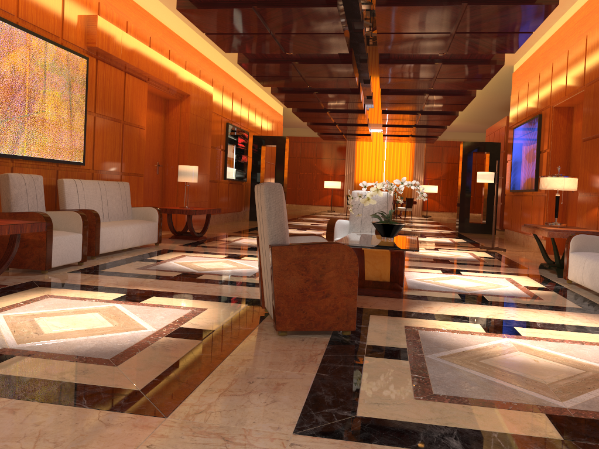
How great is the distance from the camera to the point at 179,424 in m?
2.02

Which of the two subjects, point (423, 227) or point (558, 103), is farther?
point (423, 227)

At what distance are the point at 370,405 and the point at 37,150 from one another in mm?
5296

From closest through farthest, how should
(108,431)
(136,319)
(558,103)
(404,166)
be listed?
(108,431)
(136,319)
(558,103)
(404,166)

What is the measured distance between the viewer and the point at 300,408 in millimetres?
2214

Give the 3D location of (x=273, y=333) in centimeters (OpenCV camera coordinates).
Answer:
(-17, 69, 335)

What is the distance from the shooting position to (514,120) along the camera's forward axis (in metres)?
11.8

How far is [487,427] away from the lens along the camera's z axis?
212 centimetres

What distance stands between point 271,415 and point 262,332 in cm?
122

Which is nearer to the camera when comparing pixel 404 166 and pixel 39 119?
pixel 39 119

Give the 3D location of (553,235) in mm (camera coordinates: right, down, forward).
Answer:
(3037, 125, 6228)

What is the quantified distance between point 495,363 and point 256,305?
1856 mm

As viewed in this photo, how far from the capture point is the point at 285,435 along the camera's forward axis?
1.97 metres

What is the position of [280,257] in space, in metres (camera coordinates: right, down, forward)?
(-0.12, 0.20, 3.20)

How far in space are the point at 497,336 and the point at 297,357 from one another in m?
1.49

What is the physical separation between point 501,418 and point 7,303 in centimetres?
338

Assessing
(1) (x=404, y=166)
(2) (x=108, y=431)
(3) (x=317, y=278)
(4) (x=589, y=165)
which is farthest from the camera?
(1) (x=404, y=166)

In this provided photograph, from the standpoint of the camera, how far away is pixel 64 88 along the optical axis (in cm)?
643

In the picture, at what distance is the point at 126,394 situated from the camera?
2.28 meters

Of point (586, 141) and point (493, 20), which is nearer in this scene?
point (493, 20)

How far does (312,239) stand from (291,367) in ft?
4.33

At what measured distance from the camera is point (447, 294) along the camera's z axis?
4.96 m

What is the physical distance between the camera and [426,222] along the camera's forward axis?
19017 mm
